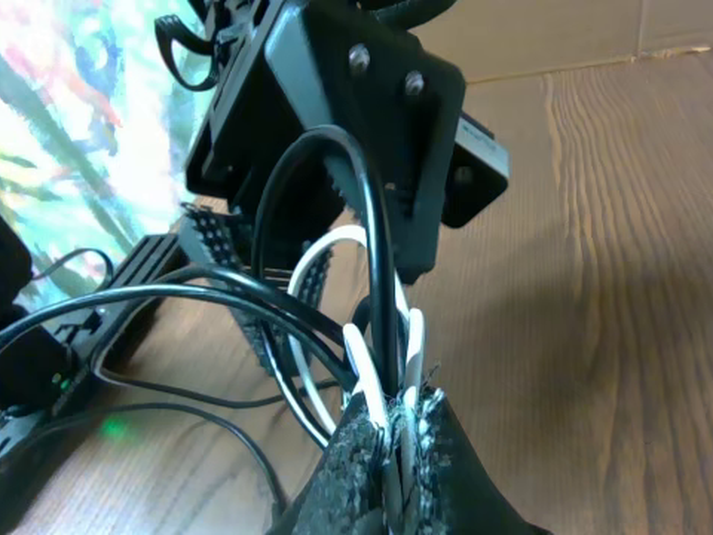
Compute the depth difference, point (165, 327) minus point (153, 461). 11.2 cm
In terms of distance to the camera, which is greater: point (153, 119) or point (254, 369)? point (153, 119)
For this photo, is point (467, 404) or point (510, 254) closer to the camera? point (467, 404)
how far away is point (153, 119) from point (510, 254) 76.8 cm
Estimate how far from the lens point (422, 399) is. 8.8 cm
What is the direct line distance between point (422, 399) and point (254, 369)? 32.1 cm
